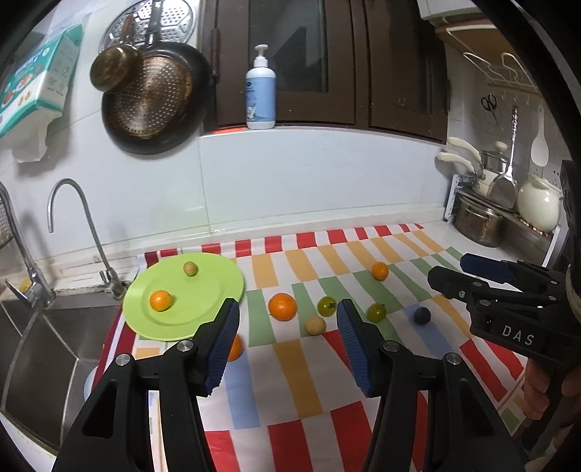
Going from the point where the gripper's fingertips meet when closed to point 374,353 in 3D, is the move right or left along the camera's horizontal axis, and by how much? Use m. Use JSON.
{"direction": "right", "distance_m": 0.032}

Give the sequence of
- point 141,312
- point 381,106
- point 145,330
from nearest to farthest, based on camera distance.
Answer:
point 145,330 < point 141,312 < point 381,106

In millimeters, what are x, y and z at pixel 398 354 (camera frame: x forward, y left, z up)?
(68, -41, -39)

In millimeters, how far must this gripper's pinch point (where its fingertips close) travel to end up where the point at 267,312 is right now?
204

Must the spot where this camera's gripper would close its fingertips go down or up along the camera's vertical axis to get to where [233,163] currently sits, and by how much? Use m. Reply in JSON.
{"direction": "up", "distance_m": 0.197}

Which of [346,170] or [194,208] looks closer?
[194,208]

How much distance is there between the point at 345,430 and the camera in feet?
0.541

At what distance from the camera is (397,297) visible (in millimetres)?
337

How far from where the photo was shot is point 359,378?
0.070 metres

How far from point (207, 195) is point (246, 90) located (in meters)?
0.228

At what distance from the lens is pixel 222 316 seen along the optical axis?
0.096 meters

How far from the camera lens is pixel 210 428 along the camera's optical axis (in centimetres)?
16.4

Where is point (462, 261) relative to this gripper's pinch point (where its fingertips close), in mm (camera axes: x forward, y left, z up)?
(34, -166, 21)

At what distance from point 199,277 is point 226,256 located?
8.4cm

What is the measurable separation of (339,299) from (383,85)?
55.3cm

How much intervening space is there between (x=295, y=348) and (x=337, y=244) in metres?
0.284

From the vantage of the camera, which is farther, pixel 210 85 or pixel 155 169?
pixel 155 169

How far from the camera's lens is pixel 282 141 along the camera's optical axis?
407mm

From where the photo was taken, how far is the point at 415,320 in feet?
0.925

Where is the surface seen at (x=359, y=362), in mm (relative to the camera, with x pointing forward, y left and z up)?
(74, -27, -44)

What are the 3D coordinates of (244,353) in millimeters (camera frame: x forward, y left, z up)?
(256, 56, -135)

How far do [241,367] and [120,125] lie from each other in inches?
16.99

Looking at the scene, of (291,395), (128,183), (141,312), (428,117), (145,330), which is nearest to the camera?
(291,395)

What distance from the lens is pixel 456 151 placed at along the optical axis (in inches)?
21.08

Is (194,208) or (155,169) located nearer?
(155,169)

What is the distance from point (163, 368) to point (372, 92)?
0.642m

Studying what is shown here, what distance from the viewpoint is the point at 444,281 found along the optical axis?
12.5 centimetres
